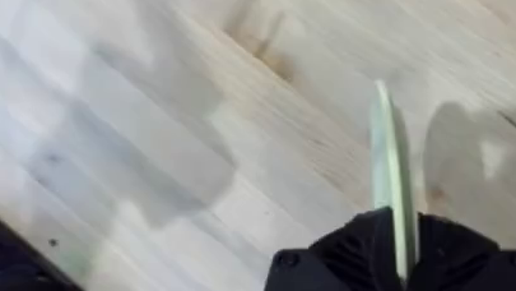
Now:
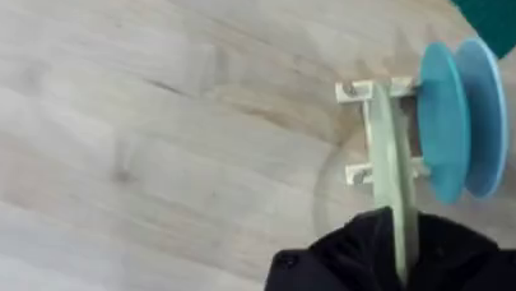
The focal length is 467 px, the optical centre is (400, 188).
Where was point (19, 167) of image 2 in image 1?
[349, 153]
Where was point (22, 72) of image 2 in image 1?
[387, 67]
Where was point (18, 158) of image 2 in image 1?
[351, 144]
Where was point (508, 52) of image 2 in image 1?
out of view
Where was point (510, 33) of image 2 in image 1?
out of view
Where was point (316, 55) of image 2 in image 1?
out of view
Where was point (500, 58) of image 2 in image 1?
out of view
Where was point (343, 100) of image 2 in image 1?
out of view
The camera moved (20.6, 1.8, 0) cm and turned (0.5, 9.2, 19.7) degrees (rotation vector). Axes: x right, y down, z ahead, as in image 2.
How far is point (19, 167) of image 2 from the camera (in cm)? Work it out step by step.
Match in image 1: (349, 153)
Lens distortion: small
With the camera's turn undone = (349, 153) rotated by (-0.5, -9.2, -19.7) degrees = (264, 189)
Shift in x = 264 - 19 = 245 px
Pixels from centre = 264 - 400 = -136 px
Depth = (focal length * move right - pixels from centre * move ahead) / shift = (467 * 20.6 - (-136) * 0) / 245 = (9620.2 - 0) / 245 = 9620.2 / 245 = 39.3 cm
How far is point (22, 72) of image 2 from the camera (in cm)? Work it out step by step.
Match in image 1: (387, 67)
Lens distortion: small
With the camera's turn undone = (387, 67) rotated by (-0.5, -9.2, -19.7) degrees = (272, 93)
Shift in x = 272 - 22 = 250 px
Pixels from centre = 272 - 400 = -128 px
Depth = (focal length * move right - pixels from centre * move ahead) / shift = (467 * 20.6 - (-128) * 0) / 250 = (9620.2 - 0) / 250 = 9620.2 / 250 = 38.5 cm
